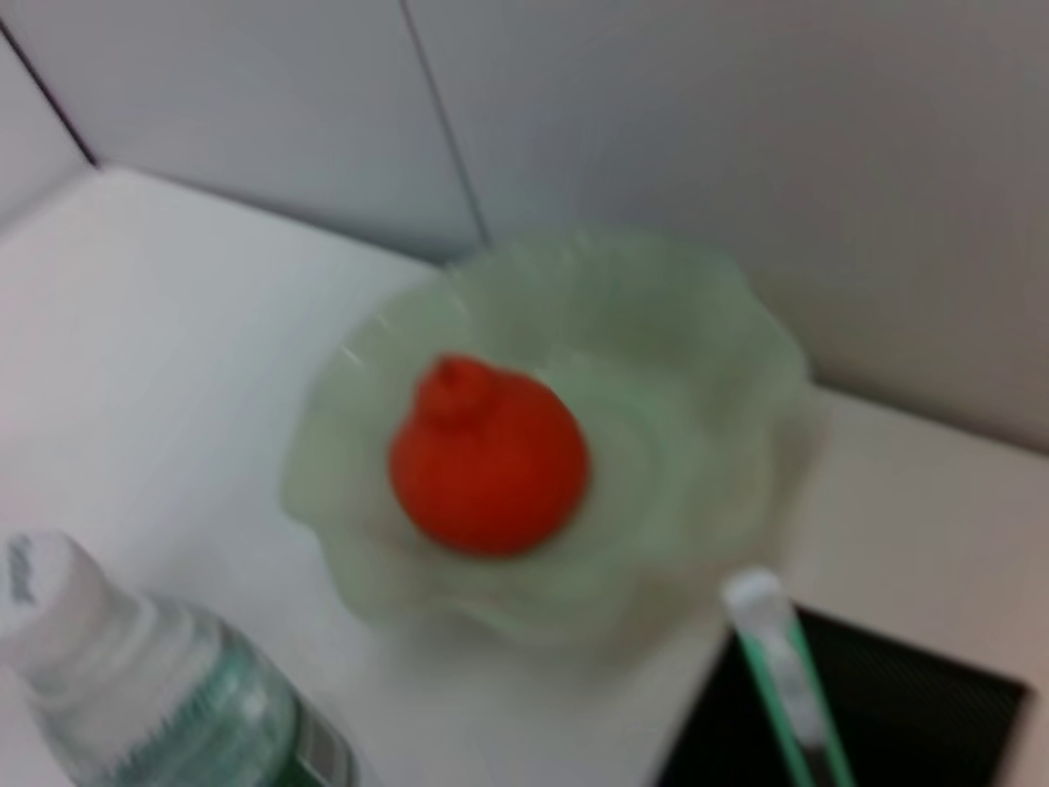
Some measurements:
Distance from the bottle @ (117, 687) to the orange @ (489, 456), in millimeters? 167 mm
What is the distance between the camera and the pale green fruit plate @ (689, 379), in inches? 17.6 in
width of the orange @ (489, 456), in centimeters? 7.9 cm
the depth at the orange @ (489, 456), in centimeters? 38.9 cm
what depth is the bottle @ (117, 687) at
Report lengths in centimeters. 25.8 cm
